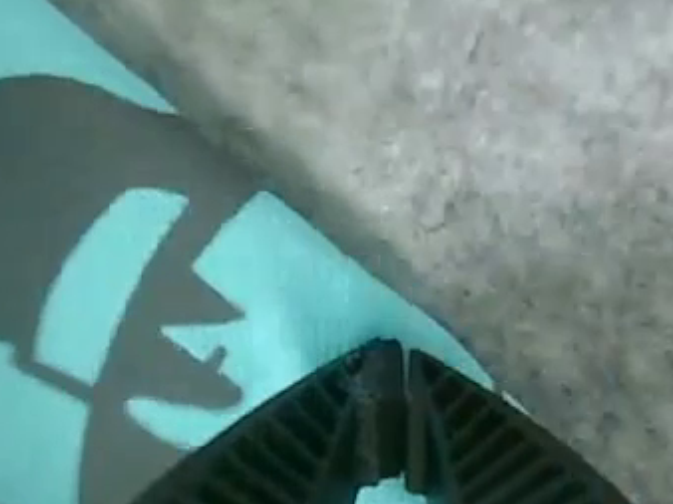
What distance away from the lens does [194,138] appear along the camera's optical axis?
0.405 feet

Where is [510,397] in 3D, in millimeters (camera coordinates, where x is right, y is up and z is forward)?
(25, -21, 130)

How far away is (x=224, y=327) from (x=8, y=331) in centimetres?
2.9

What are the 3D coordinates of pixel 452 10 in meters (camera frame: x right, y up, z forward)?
(0.015, 0.031, 0.115)

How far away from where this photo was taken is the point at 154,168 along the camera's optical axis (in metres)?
0.125

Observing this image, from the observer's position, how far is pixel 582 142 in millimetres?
119

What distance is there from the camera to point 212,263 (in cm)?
12.9

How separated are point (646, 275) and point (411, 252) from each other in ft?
0.111

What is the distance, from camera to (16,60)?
0.387 feet

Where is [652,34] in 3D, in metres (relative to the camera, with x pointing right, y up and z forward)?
(0.041, 0.029, 0.114)

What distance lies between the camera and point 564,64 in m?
0.116

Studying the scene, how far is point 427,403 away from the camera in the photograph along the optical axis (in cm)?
11.7

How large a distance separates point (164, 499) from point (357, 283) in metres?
0.041

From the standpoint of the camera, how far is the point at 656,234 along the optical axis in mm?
122

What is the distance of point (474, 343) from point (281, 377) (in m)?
0.028

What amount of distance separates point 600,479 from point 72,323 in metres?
0.075

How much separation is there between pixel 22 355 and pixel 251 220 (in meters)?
0.037

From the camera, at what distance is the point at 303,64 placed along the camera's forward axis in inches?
4.70
